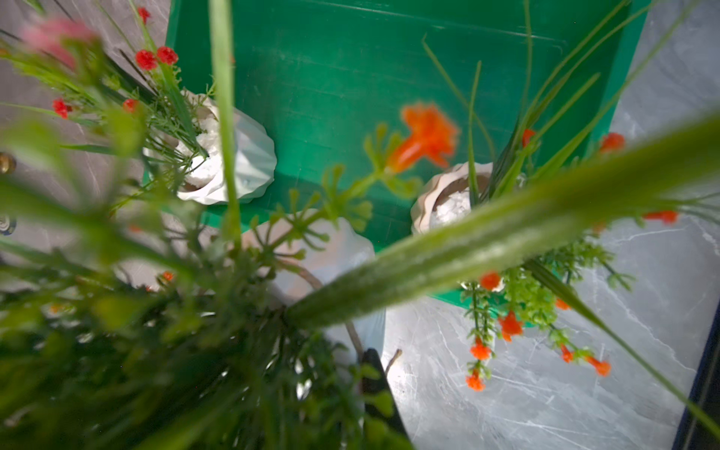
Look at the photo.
> Assess if the surface at (630, 397) is at a larger distance from the camera than the surface at (634, 48). (yes/no)
yes
> The surface at (503, 102) closer than 100 mm to the lens? (yes/no)
no
> distance from the surface at (490, 75) to the surface at (638, 135)?
138 mm
> distance from camera to the surface at (490, 75)?
246 mm
